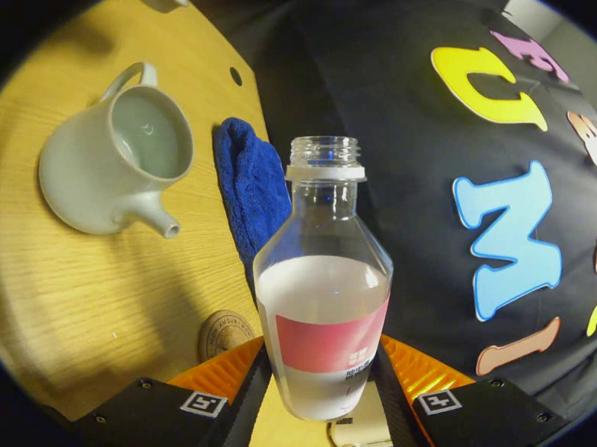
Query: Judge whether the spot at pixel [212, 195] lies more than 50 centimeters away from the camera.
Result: no
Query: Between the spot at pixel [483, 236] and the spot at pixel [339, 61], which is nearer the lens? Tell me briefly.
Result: Pretty sure it's the spot at pixel [483, 236].
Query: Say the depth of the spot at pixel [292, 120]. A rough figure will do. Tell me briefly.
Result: Its depth is about 52 centimeters.
